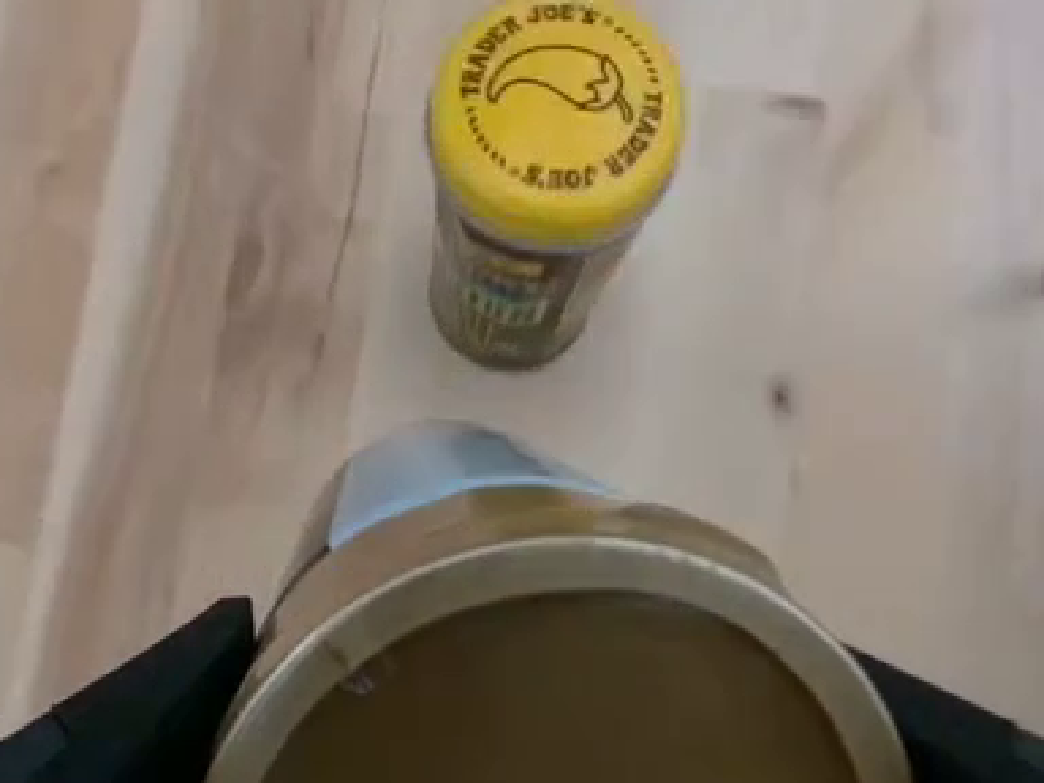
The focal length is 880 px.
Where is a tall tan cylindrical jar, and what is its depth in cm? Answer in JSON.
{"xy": [555, 735], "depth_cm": 6.7}
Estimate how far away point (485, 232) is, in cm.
17.3
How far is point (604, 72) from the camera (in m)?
0.163
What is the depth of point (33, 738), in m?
0.069
